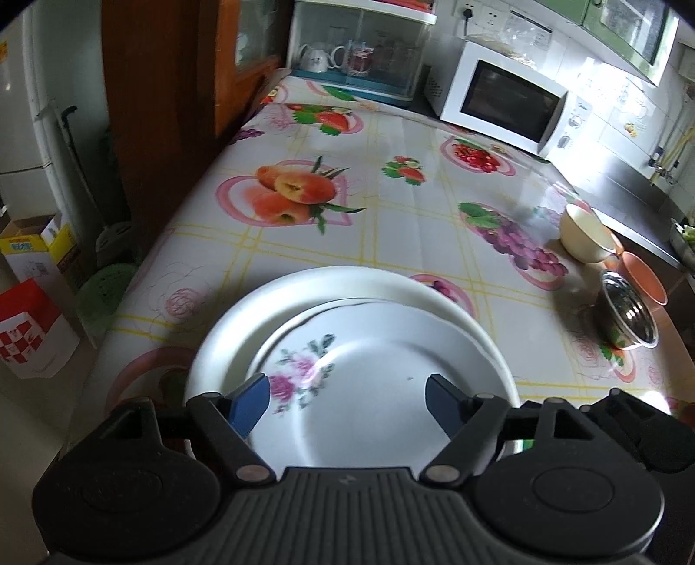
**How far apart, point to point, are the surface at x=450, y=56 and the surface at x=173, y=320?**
around 0.880 m

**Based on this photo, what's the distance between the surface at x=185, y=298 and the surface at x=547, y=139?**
around 0.965 m

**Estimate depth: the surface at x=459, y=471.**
around 0.060 m

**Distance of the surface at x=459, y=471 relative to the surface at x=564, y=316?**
around 0.377 m

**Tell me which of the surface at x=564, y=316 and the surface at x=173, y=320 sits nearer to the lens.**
the surface at x=173, y=320

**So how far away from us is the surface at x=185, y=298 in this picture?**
around 0.258 m

